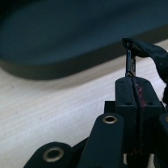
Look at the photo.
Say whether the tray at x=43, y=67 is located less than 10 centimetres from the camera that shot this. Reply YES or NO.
NO
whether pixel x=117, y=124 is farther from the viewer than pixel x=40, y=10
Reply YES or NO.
NO
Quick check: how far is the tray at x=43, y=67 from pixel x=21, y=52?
5.9 centimetres
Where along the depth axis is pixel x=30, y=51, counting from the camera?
21.5 centimetres
